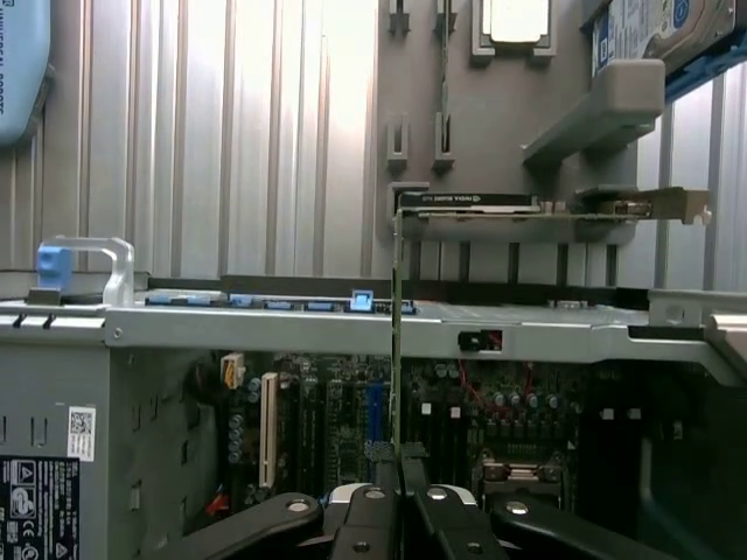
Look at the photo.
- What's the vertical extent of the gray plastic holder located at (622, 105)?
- 5.7 in
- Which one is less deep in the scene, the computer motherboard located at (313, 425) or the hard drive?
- The hard drive
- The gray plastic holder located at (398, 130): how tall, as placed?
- 1.1 in
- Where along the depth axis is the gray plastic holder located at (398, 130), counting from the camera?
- 14.0 in
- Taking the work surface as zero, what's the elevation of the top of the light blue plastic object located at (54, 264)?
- 6.3 in
